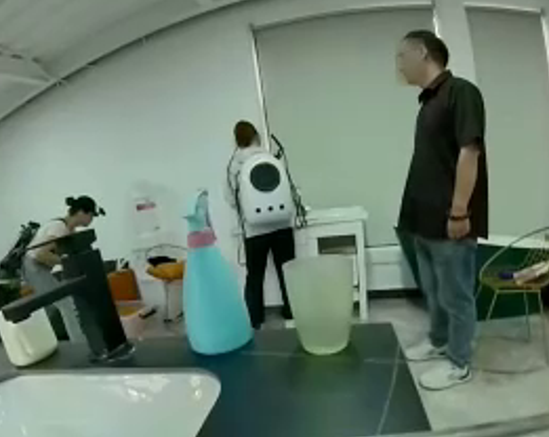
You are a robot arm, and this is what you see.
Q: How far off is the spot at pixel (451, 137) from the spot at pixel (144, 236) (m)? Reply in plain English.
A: About 2.62m, straight-line.
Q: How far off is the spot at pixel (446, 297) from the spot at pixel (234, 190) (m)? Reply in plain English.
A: About 1.38m, straight-line.
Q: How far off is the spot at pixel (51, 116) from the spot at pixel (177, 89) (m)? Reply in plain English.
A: About 1.57m, straight-line.
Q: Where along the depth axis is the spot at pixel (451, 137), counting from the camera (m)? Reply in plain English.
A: That's 1.19m.
